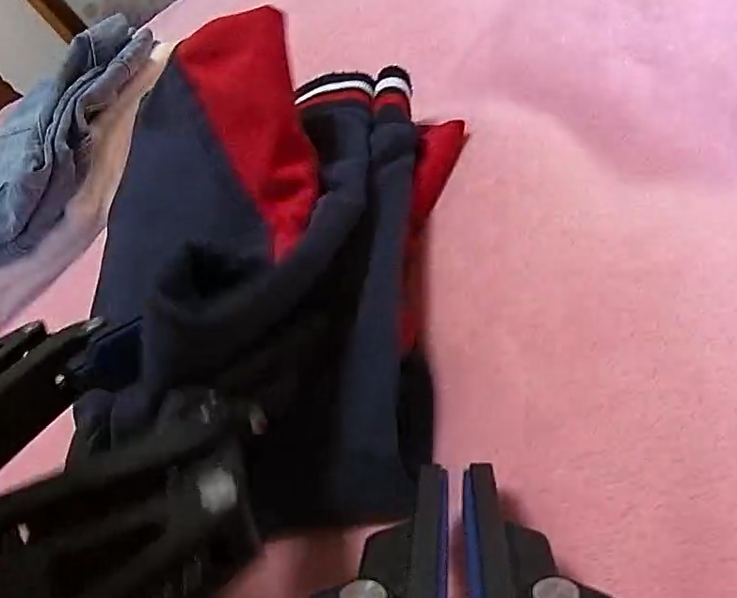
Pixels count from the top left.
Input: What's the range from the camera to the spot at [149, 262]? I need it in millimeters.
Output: 162 mm.
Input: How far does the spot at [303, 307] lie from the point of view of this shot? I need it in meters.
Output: 0.147 m, roughly.
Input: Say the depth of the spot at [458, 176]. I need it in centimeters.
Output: About 21.0 cm from the camera.
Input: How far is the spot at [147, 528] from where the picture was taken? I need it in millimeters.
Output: About 93 mm from the camera.
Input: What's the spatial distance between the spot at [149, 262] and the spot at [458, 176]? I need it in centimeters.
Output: Around 11.4 cm, point to point.
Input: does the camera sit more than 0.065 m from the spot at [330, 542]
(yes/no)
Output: yes
